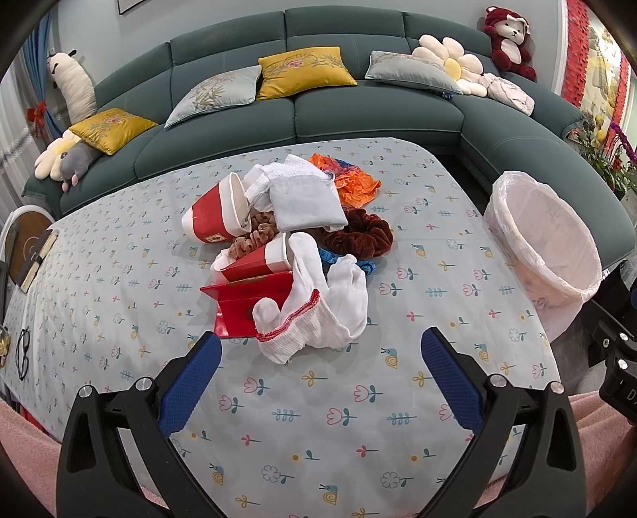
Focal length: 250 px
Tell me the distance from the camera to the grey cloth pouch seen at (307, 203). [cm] 25.5
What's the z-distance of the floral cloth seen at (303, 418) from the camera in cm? 17.3
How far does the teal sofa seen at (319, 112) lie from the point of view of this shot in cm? 77.2
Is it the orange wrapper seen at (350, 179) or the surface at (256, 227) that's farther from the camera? orange wrapper seen at (350, 179)
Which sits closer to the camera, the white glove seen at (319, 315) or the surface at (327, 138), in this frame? white glove seen at (319, 315)
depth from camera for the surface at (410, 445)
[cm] 14.8
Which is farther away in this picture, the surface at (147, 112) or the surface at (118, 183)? surface at (147, 112)
